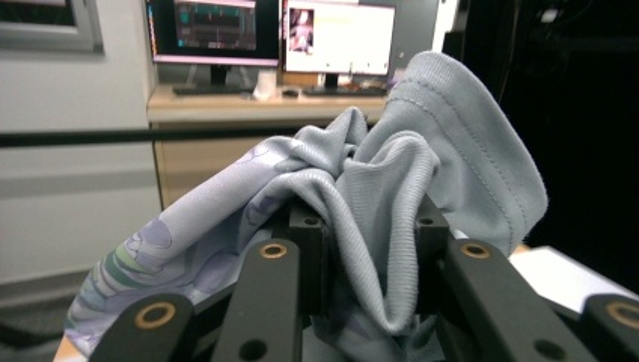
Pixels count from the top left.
Between the surface at (67, 242) and the surface at (181, 46), the lens is nearest to the surface at (67, 242).
Of the surface at (296, 44) and the surface at (186, 216), the one in front from the camera's view is the surface at (186, 216).
The estimated depth of the surface at (121, 189) from the camera is 1.26 meters.
In camera coordinates, the surface at (472, 33) has a depth of 1.29 meters.
